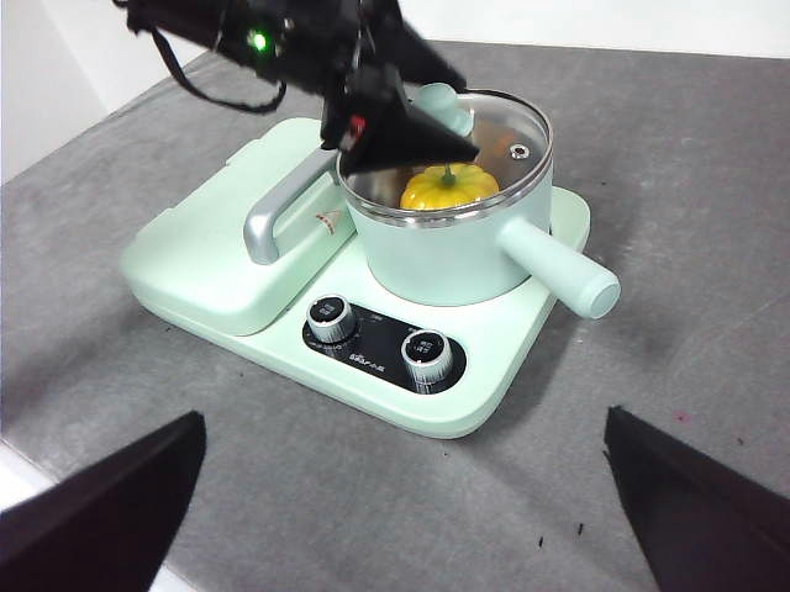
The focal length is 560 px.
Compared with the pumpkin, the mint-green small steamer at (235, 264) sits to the left in the photo.
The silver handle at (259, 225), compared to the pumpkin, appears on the left side in the image.
